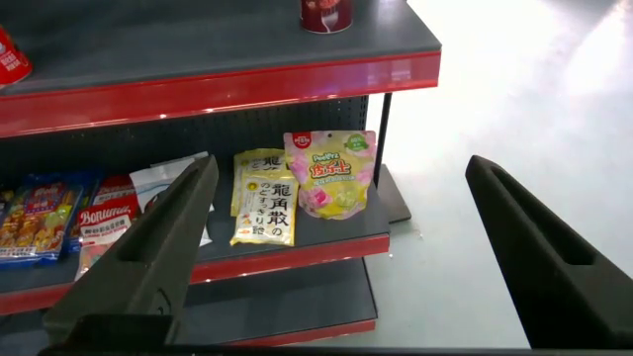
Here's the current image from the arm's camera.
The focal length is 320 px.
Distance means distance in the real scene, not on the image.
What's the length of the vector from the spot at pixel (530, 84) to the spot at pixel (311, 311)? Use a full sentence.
The spot at pixel (530, 84) and the spot at pixel (311, 311) are 74.4 inches apart.
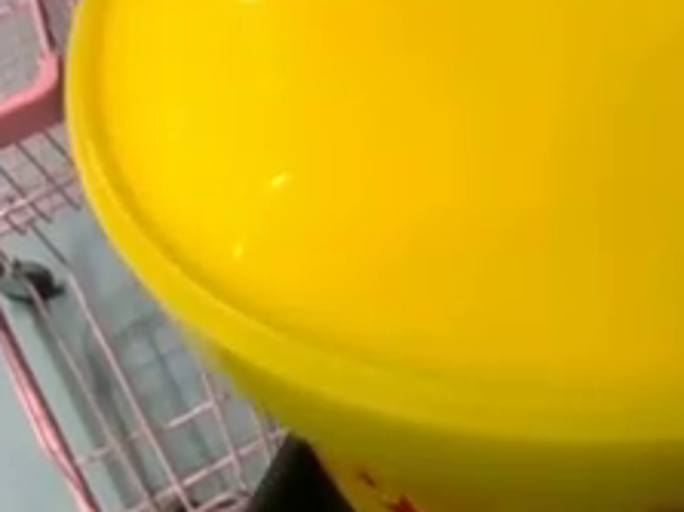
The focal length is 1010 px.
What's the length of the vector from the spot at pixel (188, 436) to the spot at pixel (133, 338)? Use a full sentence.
The spot at pixel (188, 436) and the spot at pixel (133, 338) are 6.7 inches apart.
